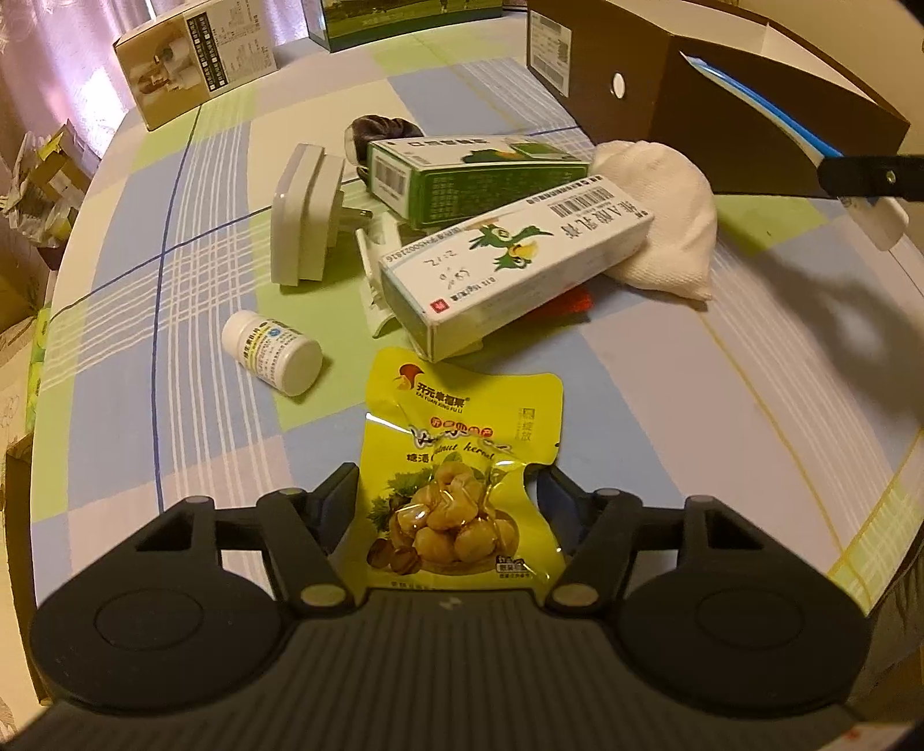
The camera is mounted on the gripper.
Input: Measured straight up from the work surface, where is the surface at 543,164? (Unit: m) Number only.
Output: 0.047
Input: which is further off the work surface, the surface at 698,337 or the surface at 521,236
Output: surface at 521,236
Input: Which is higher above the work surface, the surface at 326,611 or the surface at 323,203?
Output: surface at 326,611
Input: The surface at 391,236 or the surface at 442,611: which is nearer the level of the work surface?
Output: surface at 391,236
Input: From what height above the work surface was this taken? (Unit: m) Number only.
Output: 0.172
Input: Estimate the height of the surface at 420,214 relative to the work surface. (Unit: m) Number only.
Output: 0.045
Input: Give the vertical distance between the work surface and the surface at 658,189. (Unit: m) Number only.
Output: 0.045
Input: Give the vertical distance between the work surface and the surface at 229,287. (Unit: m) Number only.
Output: 0.000
